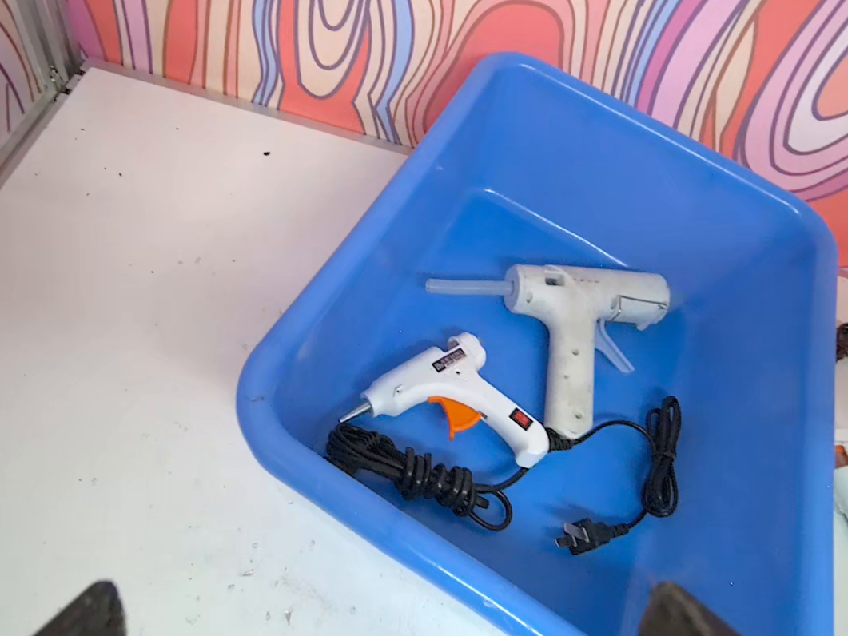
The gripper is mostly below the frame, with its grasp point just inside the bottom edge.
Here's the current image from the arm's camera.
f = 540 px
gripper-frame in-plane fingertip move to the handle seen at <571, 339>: right by 156 mm, down by 130 mm
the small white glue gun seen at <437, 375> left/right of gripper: right
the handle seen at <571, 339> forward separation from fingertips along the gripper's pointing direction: 318 mm
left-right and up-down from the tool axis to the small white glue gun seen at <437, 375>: right by 43 mm, down by 133 mm
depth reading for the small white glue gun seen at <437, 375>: 397 mm
